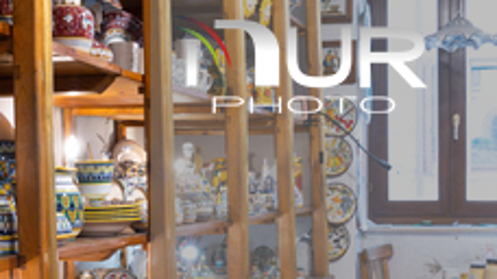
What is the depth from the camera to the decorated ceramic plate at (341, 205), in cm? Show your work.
Edges: (338, 181), (338, 224)
True size across the view: about 24.0 cm
Apparent size = 224 - 181 = 43 px
Focal length: about 810 px
Distance = focal length * true size / apparent size = 810 * 24.0 / 43 = 452.1 cm
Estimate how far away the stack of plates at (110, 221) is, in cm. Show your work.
Edges: (83, 220), (141, 218)
True size across the view: about 14.4 cm
Apparent size = sqrt((141 - 83)^2 + (220 - 218)^2) = 58 px
Distance = focal length * true size / apparent size = 810 * 14.4 / 58 = 201.1 cm
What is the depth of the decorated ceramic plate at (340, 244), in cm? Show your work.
Edges: (337, 224), (335, 261)
True size across the view: about 20.4 cm
Apparent size = sqrt((337 - 335)^2 + (261 - 224)^2) = 37 px
Distance = focal length * true size / apparent size = 810 * 20.4 / 37 = 446.6 cm
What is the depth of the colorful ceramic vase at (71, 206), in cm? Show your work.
Edges: (60, 166), (63, 237)
True size across the view: about 15.6 cm
Apparent size = sqrt((63 - 60)^2 + (237 - 166)^2) = 71 px
Distance = focal length * true size / apparent size = 810 * 15.6 / 71 = 178.0 cm
